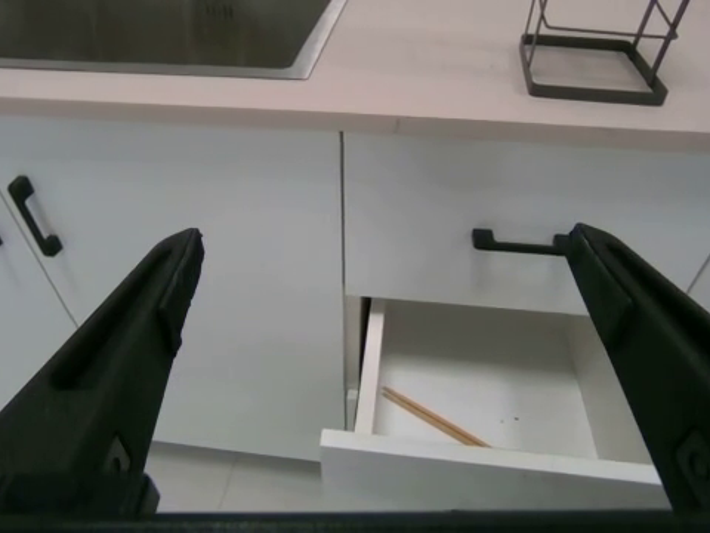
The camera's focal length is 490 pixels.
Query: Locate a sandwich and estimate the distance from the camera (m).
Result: Not in this picture.
Query: Point to a chopstick, then give the depth in m.
Result: (432,419), 0.62 m
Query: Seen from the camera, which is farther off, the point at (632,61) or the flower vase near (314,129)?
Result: Not in the image.
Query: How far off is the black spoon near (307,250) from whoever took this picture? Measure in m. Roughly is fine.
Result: Not in frame.
